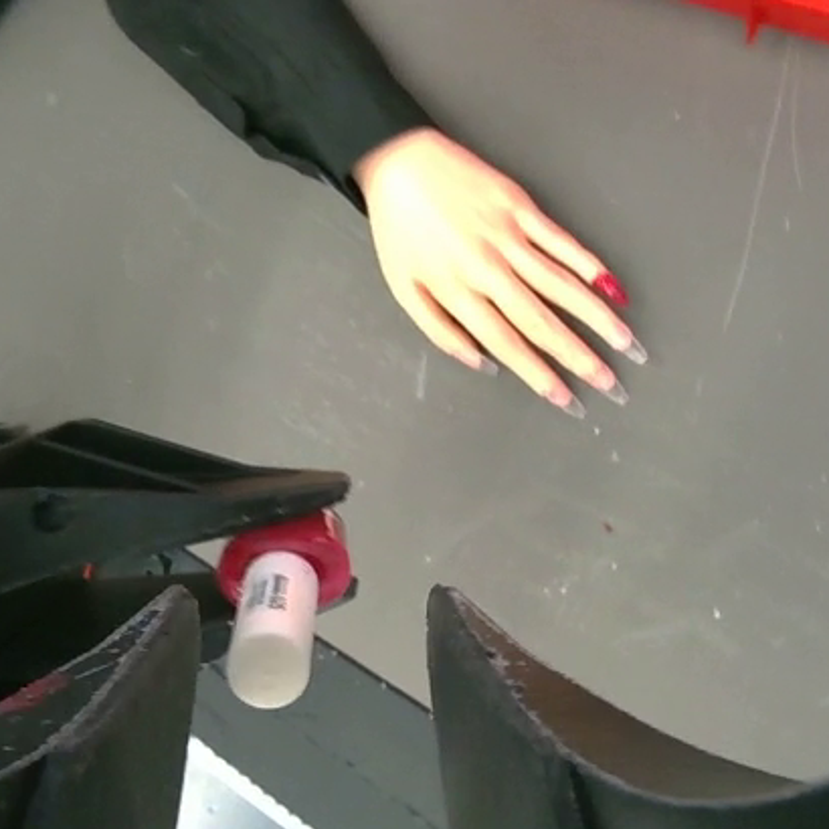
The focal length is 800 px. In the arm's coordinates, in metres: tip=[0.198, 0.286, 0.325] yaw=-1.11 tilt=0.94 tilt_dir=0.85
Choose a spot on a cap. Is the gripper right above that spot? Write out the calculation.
Cap: at (269, 631)
Where the gripper would land: (582, 514)
Offset right in the image ≈ -0.013 m
Offset up in the image ≈ -0.008 m
Image right, in the arm's axes = (cos(yaw), sin(yaw)) = (cos(-1.11), sin(-1.11)) = (0.445, -0.896)
Image up, in the arm's axes = (-sin(yaw), cos(yaw)) = (0.896, 0.445)
Move = offset right · image right + offset up · image up = -0.013 · (0.445, -0.896) + (-0.008) · (0.896, 0.445) = (-0.013, 0.008) m
New position = tip + move = (0.198, 0.286) + (-0.013, 0.008) = (0.185, 0.294) m
Length of the move = √((-0.013)² + 0.008²) = 0.015 m
Lined up (within 0.02 m)? 0.015 < 0.02, so yes
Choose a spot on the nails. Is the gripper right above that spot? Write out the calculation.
Nails: at (611, 288)
Where the gripper would land: (582, 514)
Offset right in the image ≈ 0.017 m
Offset up in the image ≈ 0.115 m
Image right, in the arm's axes = (cos(yaw), sin(yaw)) = (cos(-1.11), sin(-1.11)) = (0.445, -0.896)
Image up, in the arm's axes = (-sin(yaw), cos(yaw)) = (0.896, 0.445)
Move = offset right · image right + offset up · image up = 0.017 · (0.445, -0.896) + 0.115 · (0.896, 0.445) = (0.111, 0.036) m
New position = tip + move = (0.198, 0.286) + (0.111, 0.036) = (0.309, 0.322) m
Length of the move = √(0.111² + 0.036²) = 0.117 m
Lined up (within 0.02 m)? 0.117 ≥ 0.02, so no
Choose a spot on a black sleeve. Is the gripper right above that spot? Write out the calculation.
Black sleeve: at (263, 71)
Where the gripper would land: (582, 514)
Offset right in the image ≈ -0.171 m
Offset up in the image ≈ 0.250 m
Image right, in the arm's axes = (cos(yaw), sin(yaw)) = (cos(-1.11), sin(-1.11)) = (0.445, -0.896)
Image up, in the arm's axes = (-sin(yaw), cos(yaw)) = (0.896, 0.445)
Move = offset right · image right + offset up · image up = -0.171 · (0.445, -0.896) + 0.250 · (0.896, 0.445) = (0.148, 0.264) m
New position = tip + move = (0.198, 0.286) + (0.148, 0.264) = (0.346, 0.550) m
Length of the move = √(0.148² + 0.264²) = 0.303 m
Lined up (within 0.02 m)? 0.303 ≥ 0.02, so no
